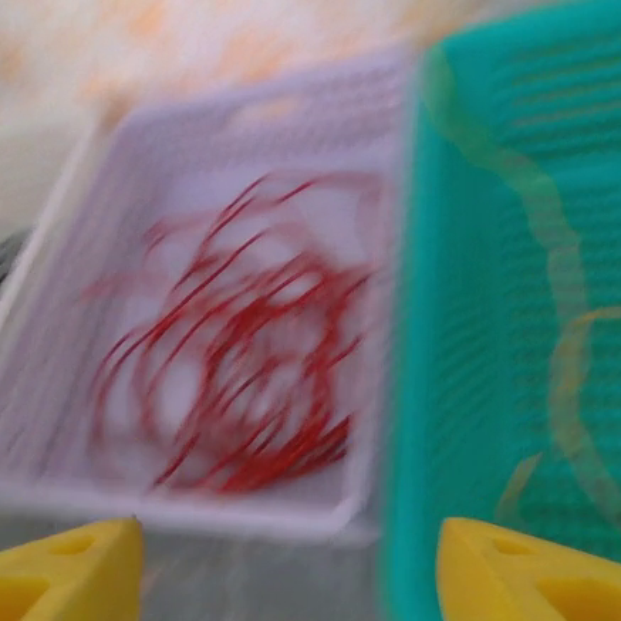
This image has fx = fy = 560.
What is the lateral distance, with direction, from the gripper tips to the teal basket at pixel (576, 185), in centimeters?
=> right by 19.3 centimeters
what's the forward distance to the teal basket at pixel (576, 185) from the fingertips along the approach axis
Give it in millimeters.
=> 311 millimeters
